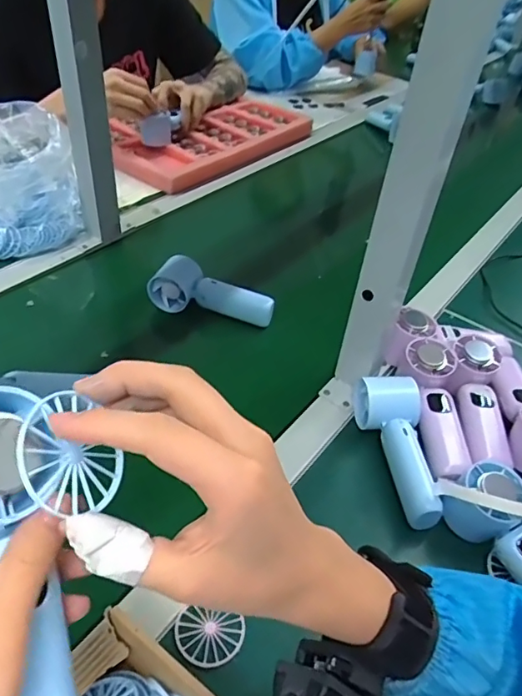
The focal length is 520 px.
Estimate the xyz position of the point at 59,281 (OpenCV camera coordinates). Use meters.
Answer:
(-0.314, -0.103, 0.808)

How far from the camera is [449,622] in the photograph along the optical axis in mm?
268

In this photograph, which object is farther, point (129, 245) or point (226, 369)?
point (129, 245)

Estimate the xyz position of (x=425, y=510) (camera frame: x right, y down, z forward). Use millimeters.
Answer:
(139, 137, 437)

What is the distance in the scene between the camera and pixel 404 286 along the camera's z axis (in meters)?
0.474

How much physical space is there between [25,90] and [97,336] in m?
0.500

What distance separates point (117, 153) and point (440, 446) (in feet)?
2.325

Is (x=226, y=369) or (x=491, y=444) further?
(x=226, y=369)

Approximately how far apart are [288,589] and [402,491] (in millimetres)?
265

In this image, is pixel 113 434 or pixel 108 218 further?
pixel 108 218

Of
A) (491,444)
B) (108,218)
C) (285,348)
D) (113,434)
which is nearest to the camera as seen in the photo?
(113,434)

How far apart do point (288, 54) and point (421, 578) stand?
1.198 m

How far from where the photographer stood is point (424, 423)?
1.673 ft

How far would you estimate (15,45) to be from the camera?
2.995ft

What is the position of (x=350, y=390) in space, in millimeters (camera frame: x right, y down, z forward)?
(97, 46, 557)

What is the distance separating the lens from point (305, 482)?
50.9cm

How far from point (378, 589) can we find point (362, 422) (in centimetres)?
27.9

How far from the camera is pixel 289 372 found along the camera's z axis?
654 mm

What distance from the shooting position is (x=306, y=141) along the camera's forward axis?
1041mm

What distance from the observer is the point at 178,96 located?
93.9 cm

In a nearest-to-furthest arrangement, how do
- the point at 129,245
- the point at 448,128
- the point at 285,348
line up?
1. the point at 448,128
2. the point at 285,348
3. the point at 129,245

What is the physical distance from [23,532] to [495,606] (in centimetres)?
24.4

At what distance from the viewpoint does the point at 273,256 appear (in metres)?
1.371
